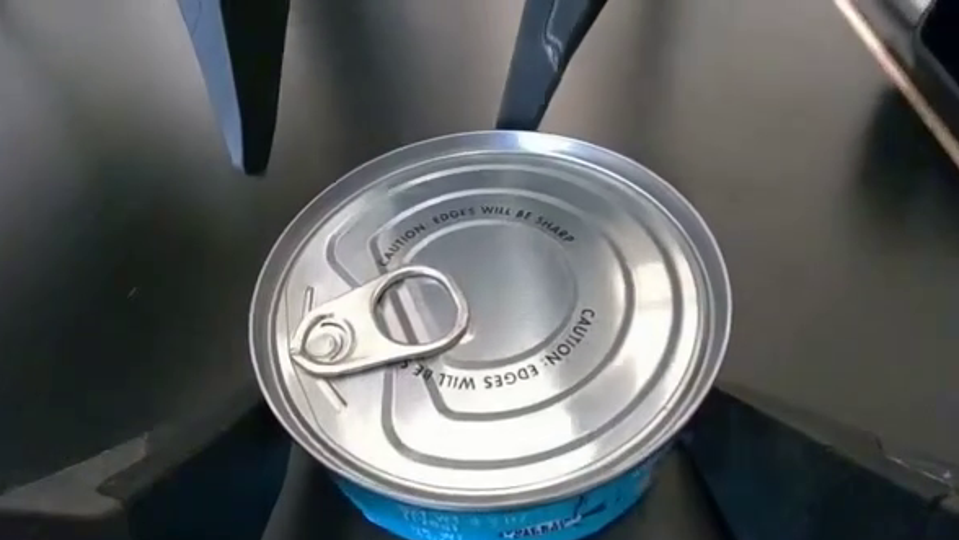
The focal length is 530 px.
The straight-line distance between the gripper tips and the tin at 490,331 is 0.033 m.
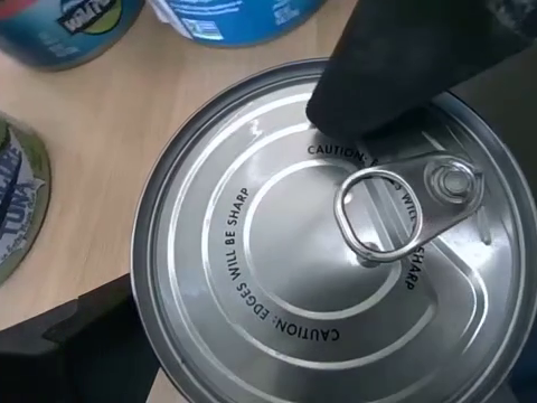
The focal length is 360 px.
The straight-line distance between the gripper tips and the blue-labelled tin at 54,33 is 0.144 m.
